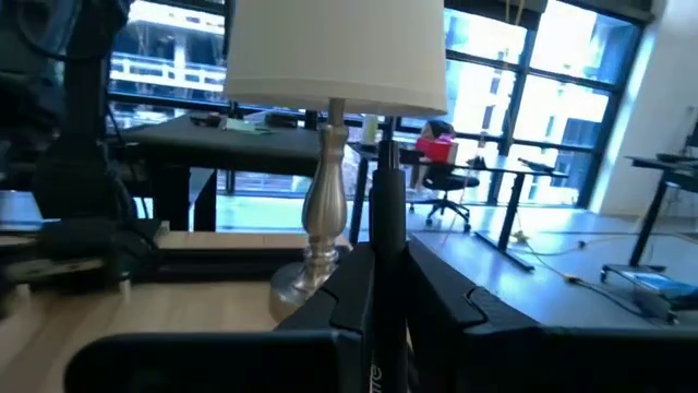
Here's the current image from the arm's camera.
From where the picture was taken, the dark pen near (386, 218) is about 99 millimeters away.
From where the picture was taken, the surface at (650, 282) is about 2469 millimeters away.
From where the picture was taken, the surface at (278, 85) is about 339 millimeters away.
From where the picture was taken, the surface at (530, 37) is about 3958 millimeters away.
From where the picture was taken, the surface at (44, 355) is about 345 millimeters away.
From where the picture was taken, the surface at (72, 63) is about 421 millimeters away.
